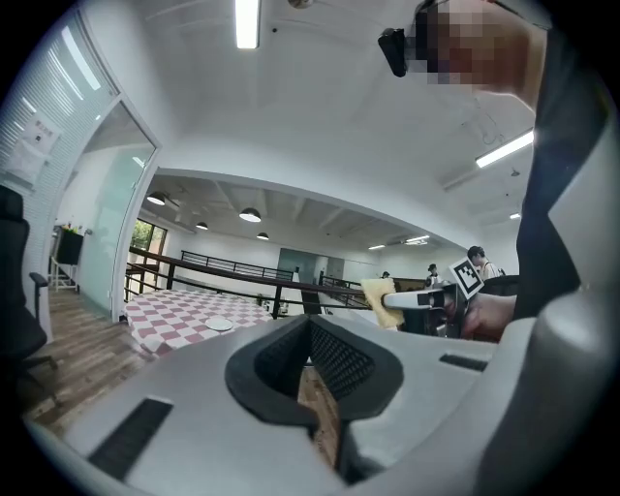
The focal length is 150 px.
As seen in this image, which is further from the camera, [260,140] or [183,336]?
[260,140]

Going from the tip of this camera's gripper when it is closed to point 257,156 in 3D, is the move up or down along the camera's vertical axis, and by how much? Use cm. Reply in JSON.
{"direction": "up", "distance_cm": 115.0}

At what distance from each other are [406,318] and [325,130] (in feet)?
7.662

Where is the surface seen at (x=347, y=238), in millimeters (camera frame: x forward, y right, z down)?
(6600, 1851, -295)

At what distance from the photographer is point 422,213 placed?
6.775ft

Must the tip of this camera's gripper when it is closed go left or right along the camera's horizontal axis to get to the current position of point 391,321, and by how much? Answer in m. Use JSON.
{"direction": "right", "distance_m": 0.127}

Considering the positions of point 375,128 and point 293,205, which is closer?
point 375,128

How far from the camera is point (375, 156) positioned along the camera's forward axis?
6.149 ft

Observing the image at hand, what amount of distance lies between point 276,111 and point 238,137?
694mm

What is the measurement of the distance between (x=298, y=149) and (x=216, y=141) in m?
1.112

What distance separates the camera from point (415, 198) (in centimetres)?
203.7

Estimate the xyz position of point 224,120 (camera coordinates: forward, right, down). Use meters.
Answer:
(1.549, -1.192, -1.797)

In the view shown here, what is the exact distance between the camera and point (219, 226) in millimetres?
5658

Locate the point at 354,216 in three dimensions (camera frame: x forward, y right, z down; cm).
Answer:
(454.1, 151.2, -92.7)

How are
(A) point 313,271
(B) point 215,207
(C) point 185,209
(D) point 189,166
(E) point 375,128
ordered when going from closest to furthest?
(D) point 189,166 < (E) point 375,128 < (C) point 185,209 < (B) point 215,207 < (A) point 313,271

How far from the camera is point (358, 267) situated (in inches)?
267.13

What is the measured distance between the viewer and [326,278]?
6527mm

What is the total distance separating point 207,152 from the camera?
1467 mm

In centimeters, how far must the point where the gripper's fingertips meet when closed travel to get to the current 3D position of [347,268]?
694.2

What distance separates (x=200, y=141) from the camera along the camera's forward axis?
145.9 cm

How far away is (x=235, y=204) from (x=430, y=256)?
762.9cm

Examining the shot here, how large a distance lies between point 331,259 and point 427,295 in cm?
667.5

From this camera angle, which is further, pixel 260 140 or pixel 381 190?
pixel 381 190

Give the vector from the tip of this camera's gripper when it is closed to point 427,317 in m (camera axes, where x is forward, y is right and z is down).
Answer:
(0.076, 0.191, 0.066)

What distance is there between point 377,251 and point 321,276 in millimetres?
3090

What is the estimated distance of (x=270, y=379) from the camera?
0.063 metres

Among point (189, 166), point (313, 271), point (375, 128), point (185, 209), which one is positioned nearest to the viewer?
point (189, 166)
